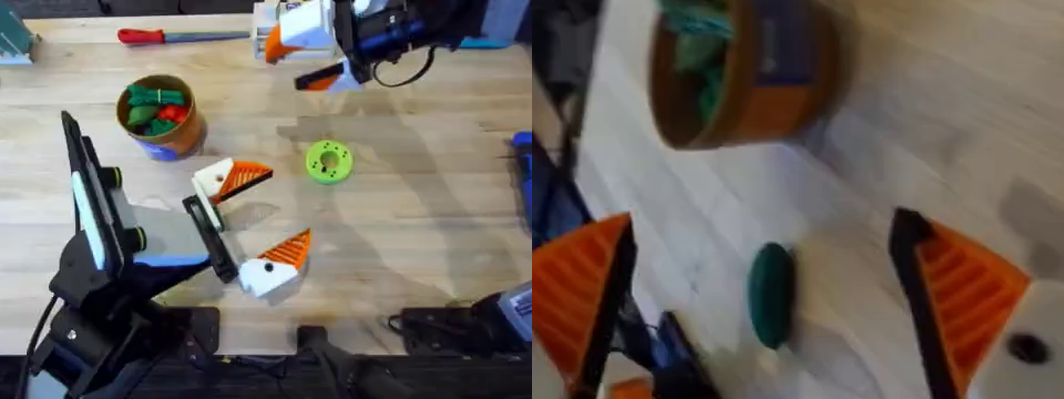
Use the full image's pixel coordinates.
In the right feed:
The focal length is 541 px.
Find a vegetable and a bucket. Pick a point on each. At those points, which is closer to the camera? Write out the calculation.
Vegetable: pixel (770, 296), depth ≈ 43.9 cm
Bucket: pixel (776, 65), depth ≈ 35.9 cm
Comparison: 35.9 < 43.9
Closer to the camera: bucket
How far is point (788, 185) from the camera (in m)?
0.456
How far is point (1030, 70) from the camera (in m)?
0.280
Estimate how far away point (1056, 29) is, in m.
0.268
